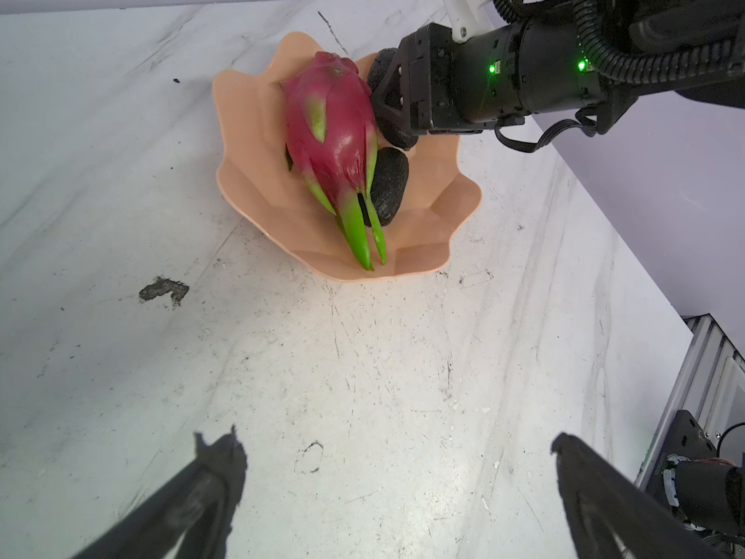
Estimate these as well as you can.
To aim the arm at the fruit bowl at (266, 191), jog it 123 mm left and 25 mm up.
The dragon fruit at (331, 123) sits 238 mm from the gripper's fingertips.
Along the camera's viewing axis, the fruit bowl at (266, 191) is 278 mm out.
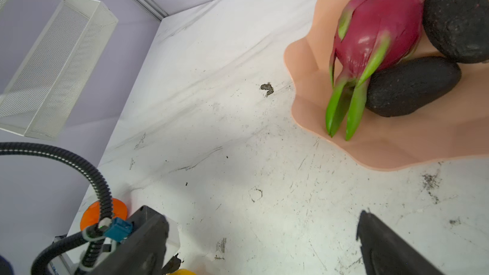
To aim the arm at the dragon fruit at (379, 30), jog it 122 mm right and 65 mm up.
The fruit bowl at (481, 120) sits 225 mm from the gripper's fingertips.
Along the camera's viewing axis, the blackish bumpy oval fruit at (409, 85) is 213 mm out.
